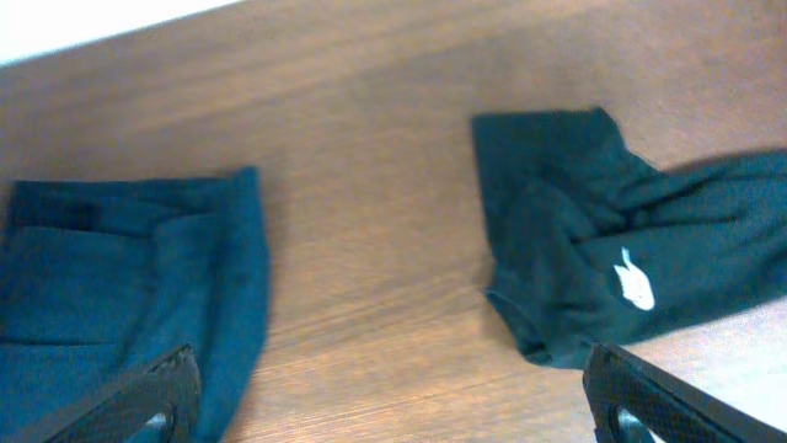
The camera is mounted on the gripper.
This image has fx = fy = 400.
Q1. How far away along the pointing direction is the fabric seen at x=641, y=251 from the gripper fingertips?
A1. Approximately 20.5 centimetres.

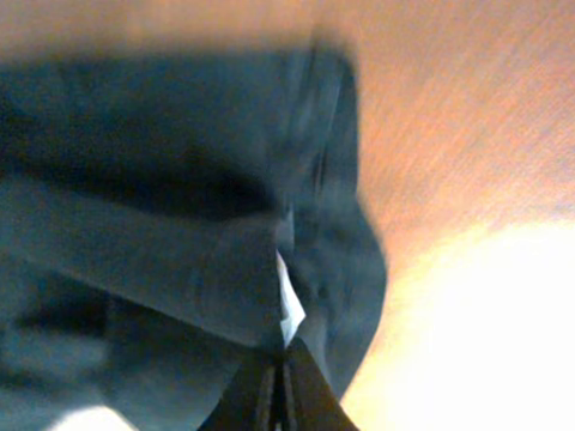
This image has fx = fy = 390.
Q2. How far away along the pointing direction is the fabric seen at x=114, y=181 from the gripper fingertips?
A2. Approximately 18.3 centimetres.

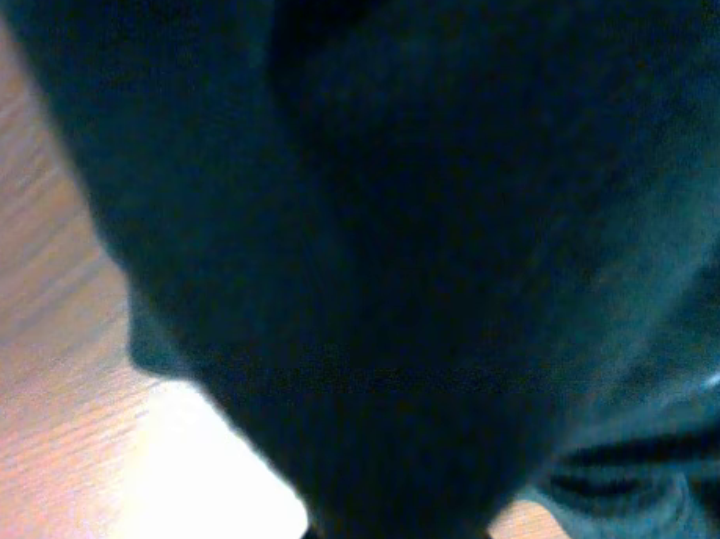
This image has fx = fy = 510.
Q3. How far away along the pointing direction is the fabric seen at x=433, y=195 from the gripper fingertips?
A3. Approximately 1.0 centimetres.

